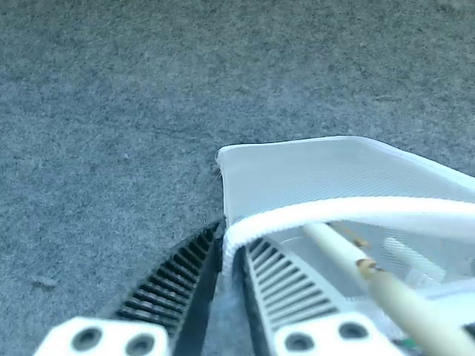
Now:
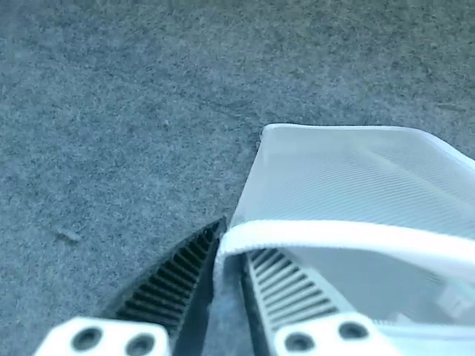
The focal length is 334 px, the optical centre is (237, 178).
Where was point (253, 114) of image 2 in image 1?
[207, 135]
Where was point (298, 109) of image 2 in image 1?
[248, 123]
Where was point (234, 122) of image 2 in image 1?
[191, 145]
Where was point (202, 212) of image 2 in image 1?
[171, 236]
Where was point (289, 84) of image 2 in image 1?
[236, 101]
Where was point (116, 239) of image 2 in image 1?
[91, 278]
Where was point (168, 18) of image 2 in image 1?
[115, 57]
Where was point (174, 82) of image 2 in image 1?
[128, 116]
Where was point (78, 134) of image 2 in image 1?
[42, 181]
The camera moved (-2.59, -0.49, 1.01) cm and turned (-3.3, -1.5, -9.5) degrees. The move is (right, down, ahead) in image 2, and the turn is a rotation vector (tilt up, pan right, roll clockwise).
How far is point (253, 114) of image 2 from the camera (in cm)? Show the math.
In image 1: (207, 135)
Lens distortion: small
With the camera's turn undone = (207, 135) rotated by (3.3, 1.5, 9.5) degrees = (225, 112)
Shift in x = 225 − 253 = -28 px
Pixels from centre = 225 − 237 = -12 px
Depth = (focal length × move right − pixels from centre × move ahead) ÷ shift = (334 × (-2.59) − (-12) × 1.01) ÷ (-28) = (-865.06 − (-12.12)) ÷ (-28) = -852.94 ÷ (-28) = 30.5 cm
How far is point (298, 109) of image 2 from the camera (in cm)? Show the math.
In image 1: (248, 123)
Lens distortion: small
With the camera's turn undone = (248, 123) rotated by (3.3, 1.5, 9.5) degrees = (268, 106)
Shift in x = 268 − 298 = -30 px
Pixels from centre = 268 − 237 = 31 px
Depth = (focal length × move right − pixels from centre × move ahead) ÷ shift = (334 × (-2.59) − 31 × 1.01) ÷ (-30) = (-865.06 − 31.31) ÷ (-30) = -896.37 ÷ (-30) = 29.9 cm
